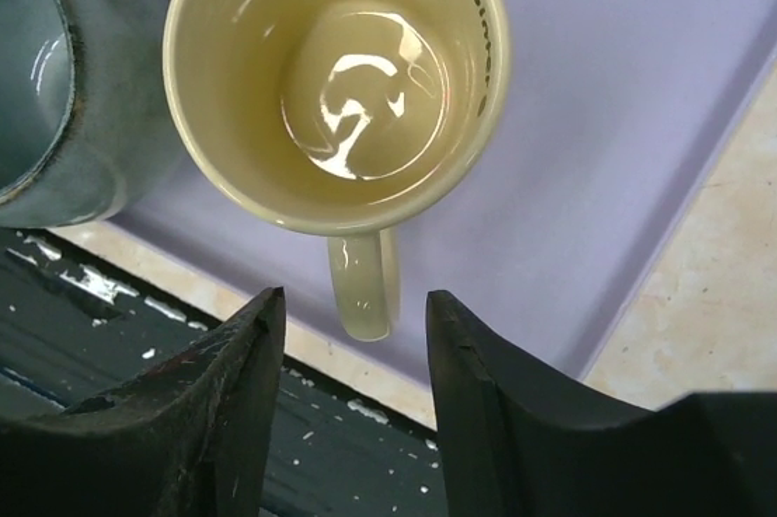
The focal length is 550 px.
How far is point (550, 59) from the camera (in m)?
0.210
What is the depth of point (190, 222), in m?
0.228
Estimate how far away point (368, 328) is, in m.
0.158
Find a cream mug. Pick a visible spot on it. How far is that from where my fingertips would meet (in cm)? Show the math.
Where the fingertips would meet: at (356, 300), depth ≈ 14.9 cm
Cream mug: at (337, 35), depth ≈ 16.4 cm
Forward = object depth - fingertip depth = 16.4 - 14.9 = 1.5 cm
Right of the fingertips ≈ -0.6 cm
Down from the fingertips ≈ -7.7 cm
Total distance = sqrt(forward^2 + right^2 + down^2) = sqrt(1.5^2 + (-0.6)^2 + (-7.7)^2) = 7.9 cm
